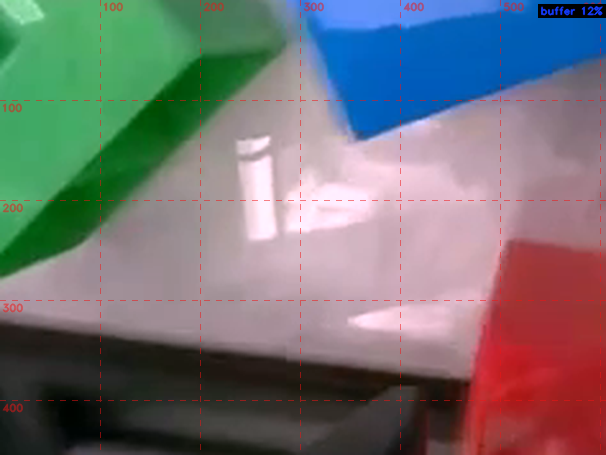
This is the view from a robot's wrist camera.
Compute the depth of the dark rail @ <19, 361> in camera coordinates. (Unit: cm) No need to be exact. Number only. 17
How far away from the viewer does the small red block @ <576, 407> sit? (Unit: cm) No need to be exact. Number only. 9
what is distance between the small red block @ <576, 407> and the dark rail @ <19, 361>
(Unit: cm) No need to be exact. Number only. 11
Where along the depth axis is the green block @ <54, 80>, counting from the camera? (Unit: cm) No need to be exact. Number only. 12
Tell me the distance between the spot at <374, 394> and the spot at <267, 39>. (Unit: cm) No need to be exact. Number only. 7
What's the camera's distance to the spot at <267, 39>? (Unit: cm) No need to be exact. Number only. 14
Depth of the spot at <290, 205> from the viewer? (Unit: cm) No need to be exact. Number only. 15
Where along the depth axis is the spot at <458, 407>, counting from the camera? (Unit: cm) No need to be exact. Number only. 15
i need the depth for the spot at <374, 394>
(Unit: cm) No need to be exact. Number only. 16
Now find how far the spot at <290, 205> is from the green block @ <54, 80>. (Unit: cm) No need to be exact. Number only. 5
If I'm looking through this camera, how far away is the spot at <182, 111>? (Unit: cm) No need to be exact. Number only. 14
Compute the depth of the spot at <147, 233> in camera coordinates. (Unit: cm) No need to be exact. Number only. 17
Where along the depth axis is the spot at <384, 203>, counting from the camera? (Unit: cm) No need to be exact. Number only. 15
